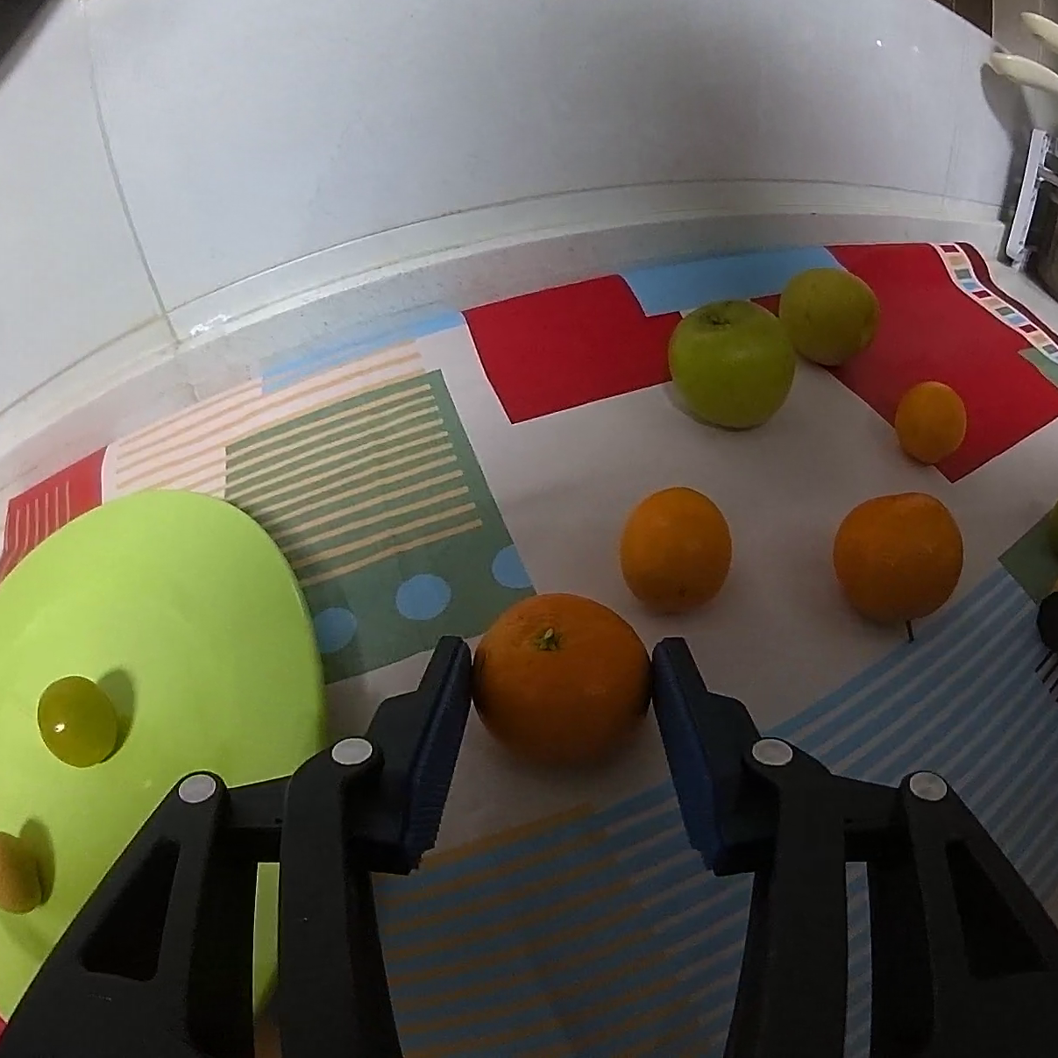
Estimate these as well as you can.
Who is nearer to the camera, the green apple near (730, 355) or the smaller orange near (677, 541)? smaller orange
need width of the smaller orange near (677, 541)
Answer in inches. 1.2
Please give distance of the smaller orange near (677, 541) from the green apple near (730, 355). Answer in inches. 3.1
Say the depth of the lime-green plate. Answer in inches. 5.9
